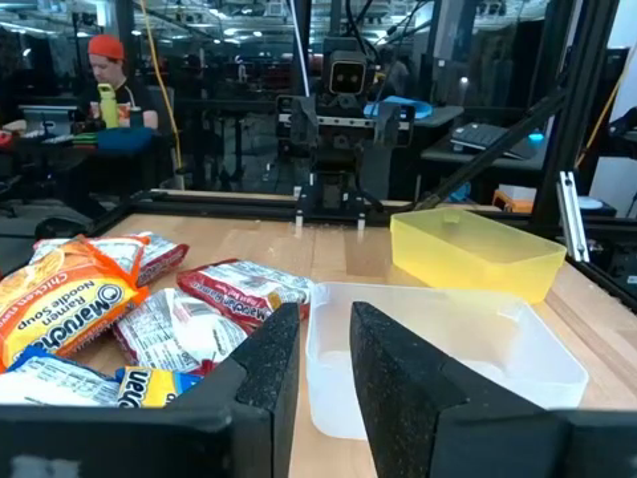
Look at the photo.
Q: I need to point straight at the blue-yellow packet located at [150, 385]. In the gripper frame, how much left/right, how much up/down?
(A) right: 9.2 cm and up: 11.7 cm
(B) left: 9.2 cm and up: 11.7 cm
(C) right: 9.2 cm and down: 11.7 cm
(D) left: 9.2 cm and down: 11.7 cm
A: (D) left: 9.2 cm and down: 11.7 cm
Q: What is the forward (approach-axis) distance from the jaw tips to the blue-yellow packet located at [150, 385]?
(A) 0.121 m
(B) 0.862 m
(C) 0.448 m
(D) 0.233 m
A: (A) 0.121 m
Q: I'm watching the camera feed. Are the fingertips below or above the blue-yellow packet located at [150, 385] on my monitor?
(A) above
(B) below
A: (A) above
